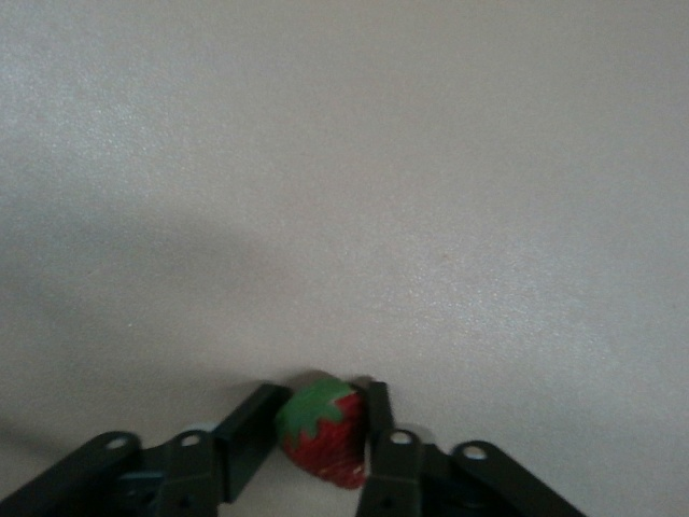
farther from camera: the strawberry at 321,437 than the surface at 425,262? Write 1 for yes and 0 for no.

0

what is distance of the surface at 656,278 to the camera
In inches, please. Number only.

6.9

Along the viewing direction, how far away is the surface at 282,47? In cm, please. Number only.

15.3

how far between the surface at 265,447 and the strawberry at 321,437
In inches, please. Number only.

0.9

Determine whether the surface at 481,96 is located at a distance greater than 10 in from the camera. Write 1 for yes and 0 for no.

0

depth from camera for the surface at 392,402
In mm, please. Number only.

157

